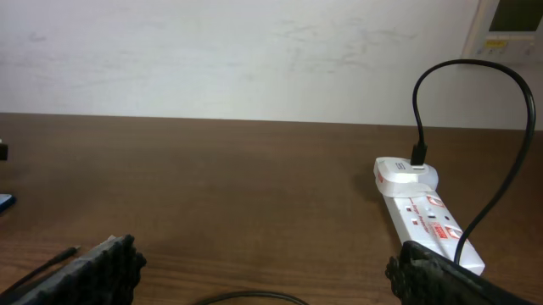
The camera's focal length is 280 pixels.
How far does the power strip near (427, 225) sit to either side of the jaws? Reply in plain English.
Answer: It's 0.177 metres right.
For alignment with the connector near (419, 147), what lateral step should the arm take? Reply in plain English.
Answer: That's 0.186 metres right.
How far off is the connector near (419, 147) from whoever took this picture? Reply in plain English.
Answer: About 0.341 metres.
